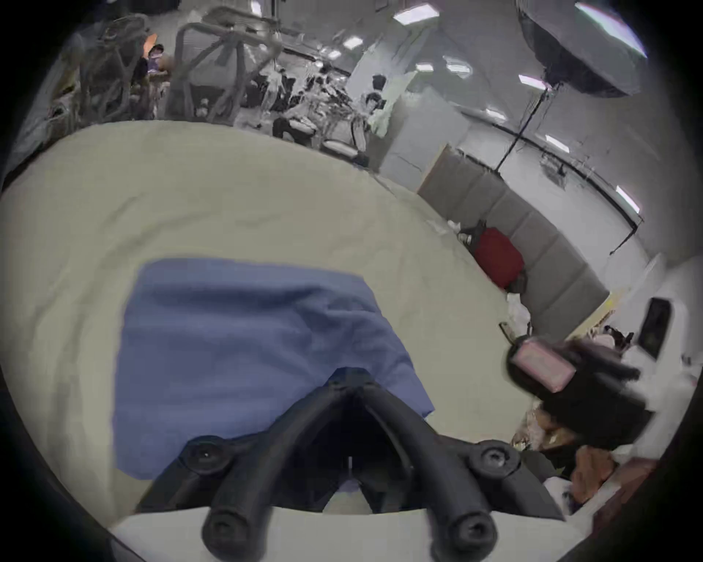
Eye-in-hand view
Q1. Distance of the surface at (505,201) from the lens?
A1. Maybe 731 mm.

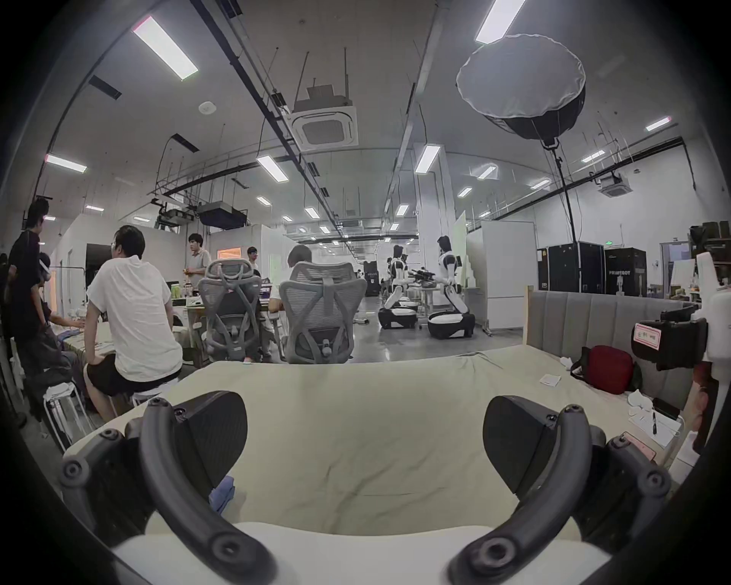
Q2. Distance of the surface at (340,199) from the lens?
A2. Maybe 8011 mm.

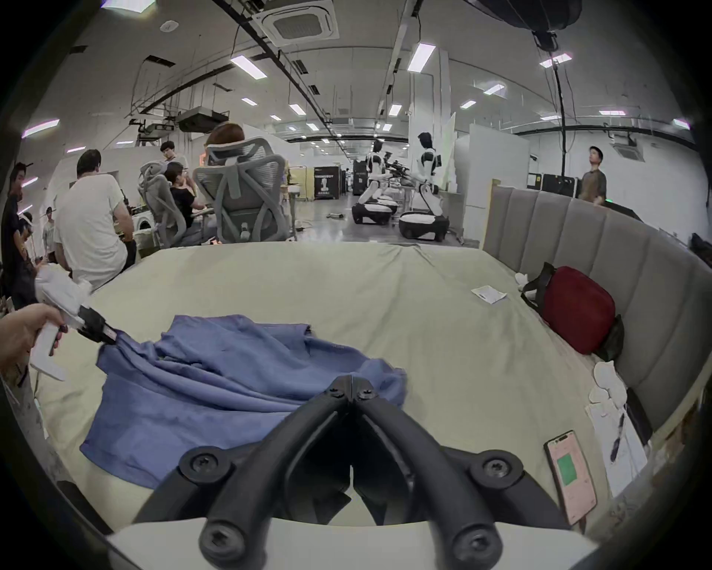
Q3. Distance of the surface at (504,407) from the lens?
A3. Maybe 243 mm.

